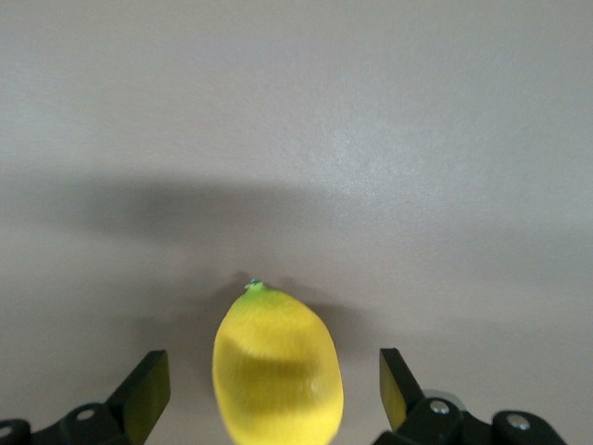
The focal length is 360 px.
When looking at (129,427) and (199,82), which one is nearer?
(129,427)

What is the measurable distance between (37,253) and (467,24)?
0.828 feet

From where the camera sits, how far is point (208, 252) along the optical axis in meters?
0.192

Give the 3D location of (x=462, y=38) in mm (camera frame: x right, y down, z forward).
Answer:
(84, -95, 181)

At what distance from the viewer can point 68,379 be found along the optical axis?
0.198m

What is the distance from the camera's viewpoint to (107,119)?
0.180 m

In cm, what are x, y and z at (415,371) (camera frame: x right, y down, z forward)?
(6.7, 8.5, 20.5)

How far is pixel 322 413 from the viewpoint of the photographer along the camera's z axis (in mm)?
148

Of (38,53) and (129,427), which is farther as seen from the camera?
(38,53)

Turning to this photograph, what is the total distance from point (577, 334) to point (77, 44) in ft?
1.023

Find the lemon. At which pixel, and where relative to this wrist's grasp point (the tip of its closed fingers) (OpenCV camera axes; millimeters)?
(276, 371), offset (2, 2, -15)

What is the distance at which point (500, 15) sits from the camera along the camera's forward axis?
0.180 metres

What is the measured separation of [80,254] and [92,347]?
0.052 m

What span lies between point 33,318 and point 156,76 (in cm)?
14.5

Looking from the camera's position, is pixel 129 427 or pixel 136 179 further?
pixel 136 179

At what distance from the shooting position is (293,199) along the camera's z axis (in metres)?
0.190

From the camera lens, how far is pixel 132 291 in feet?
0.633

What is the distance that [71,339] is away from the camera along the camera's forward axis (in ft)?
0.639
